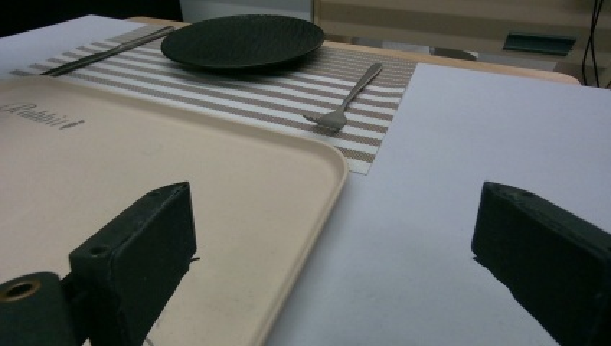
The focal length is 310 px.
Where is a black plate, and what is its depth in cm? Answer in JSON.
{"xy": [248, 41], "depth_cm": 42.8}
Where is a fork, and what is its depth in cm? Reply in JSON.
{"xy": [333, 120], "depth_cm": 28.0}
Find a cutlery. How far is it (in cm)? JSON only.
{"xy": [90, 59], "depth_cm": 40.4}
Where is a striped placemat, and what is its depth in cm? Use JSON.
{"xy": [265, 100], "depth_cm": 31.6}
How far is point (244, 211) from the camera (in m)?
0.198
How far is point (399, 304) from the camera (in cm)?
15.3
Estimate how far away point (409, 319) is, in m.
0.147
